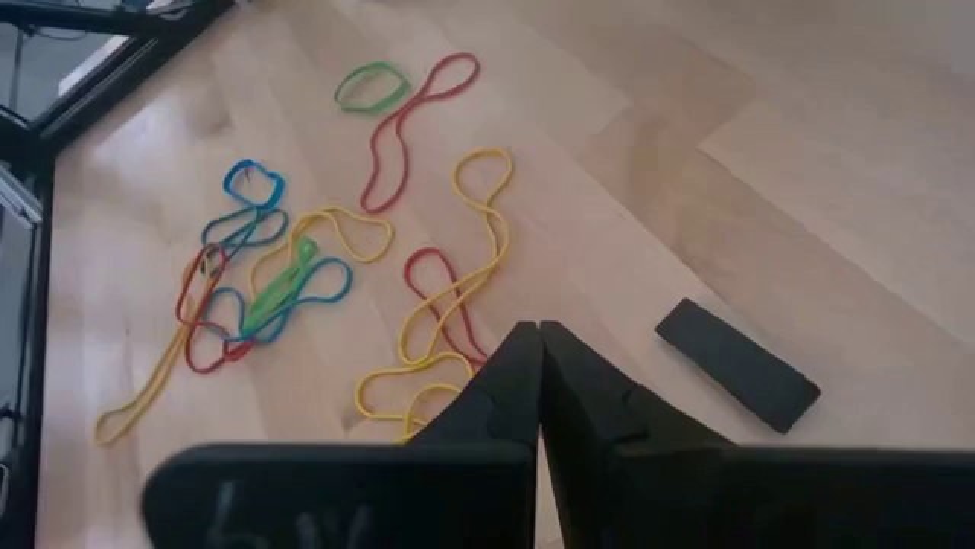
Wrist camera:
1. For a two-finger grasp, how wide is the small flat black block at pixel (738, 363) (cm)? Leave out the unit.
2.0
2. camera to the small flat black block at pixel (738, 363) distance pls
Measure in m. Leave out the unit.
0.188
